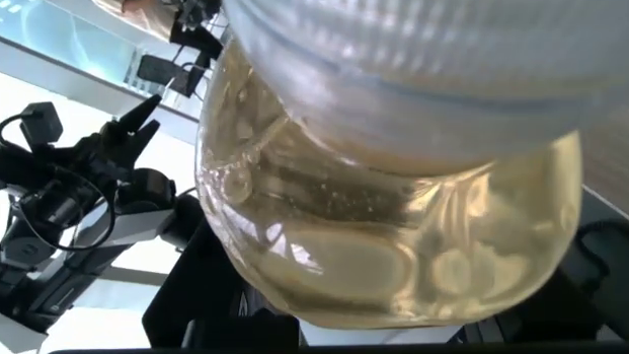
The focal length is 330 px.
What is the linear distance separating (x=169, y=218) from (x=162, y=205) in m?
0.023

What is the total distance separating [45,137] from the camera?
0.434 m

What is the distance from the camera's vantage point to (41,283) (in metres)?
0.504

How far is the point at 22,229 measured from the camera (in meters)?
0.439

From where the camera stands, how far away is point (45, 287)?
506 millimetres

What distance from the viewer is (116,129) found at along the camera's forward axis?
0.484m

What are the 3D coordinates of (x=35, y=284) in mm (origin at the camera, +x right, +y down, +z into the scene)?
(-424, 164, 503)

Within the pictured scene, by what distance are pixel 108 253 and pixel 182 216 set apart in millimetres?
121

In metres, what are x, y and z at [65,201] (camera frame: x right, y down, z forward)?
(-0.334, 0.033, 0.442)

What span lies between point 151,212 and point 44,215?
12.9 cm

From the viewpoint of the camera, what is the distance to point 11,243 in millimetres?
442

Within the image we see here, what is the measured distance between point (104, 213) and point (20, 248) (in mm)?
113

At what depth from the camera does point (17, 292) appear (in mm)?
488

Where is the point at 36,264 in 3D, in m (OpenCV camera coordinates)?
(-0.393, 0.123, 0.467)

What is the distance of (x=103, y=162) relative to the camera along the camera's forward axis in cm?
44.5

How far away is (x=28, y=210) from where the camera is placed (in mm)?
429
